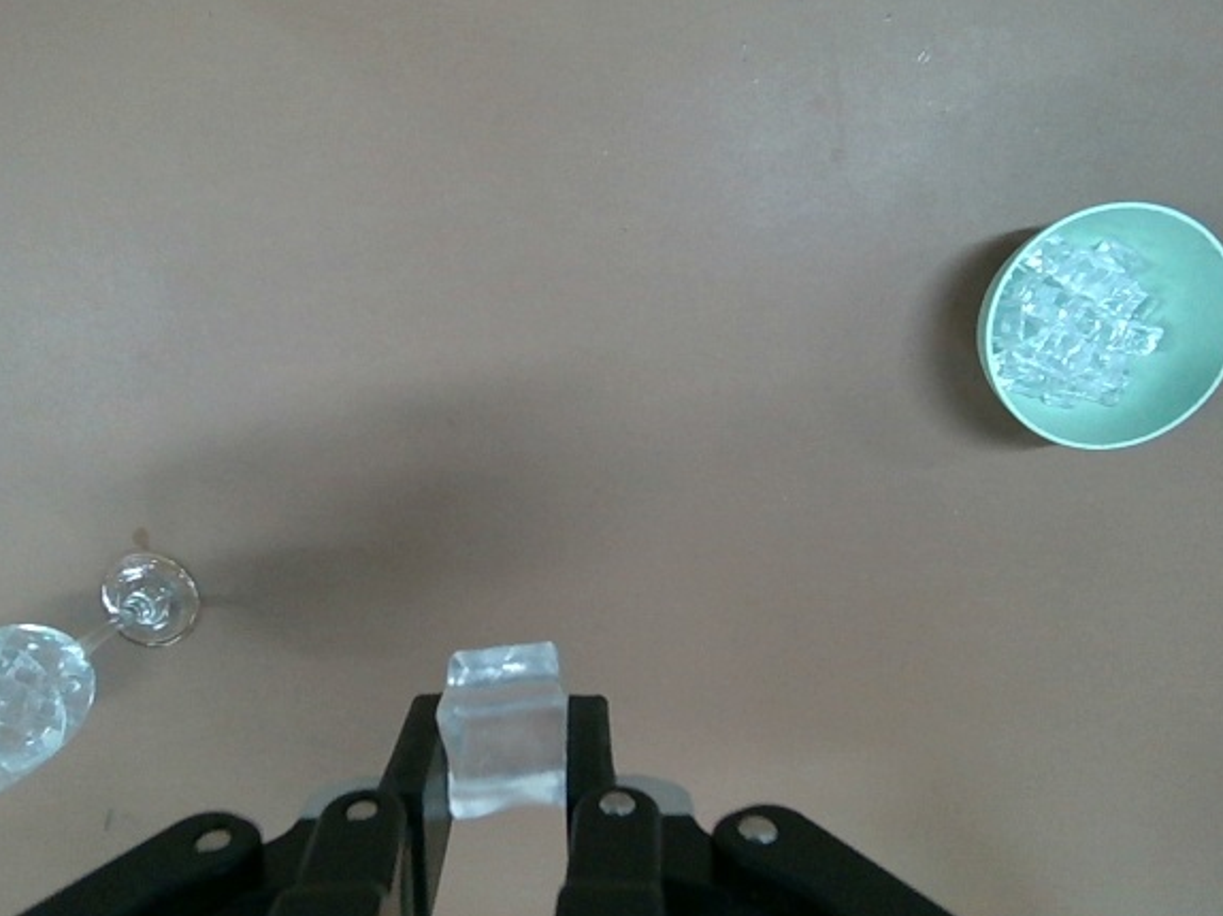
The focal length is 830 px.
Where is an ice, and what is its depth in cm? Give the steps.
Position in the image: (503, 704)
Edge pixels: (441, 738), (566, 720)
Apparent size = sqrt((566 - 441)^2 + (738 - 720)^2) = 126 px
Physical size: about 2.2 cm
Depth = focal length * physical size / apparent size = 830 * 2.2 / 126 = 14.5 cm
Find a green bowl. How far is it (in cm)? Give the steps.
Position in the image: (1189, 275)
Edge pixels: (1109, 205), (1109, 448)
Apparent size = 448 - 205 = 243 px
Physical size: about 13.6 cm
Depth = focal length * physical size / apparent size = 830 * 13.6 / 243 = 46.5 cm
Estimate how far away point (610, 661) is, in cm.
56.3
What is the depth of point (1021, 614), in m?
0.539
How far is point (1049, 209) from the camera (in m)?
0.487
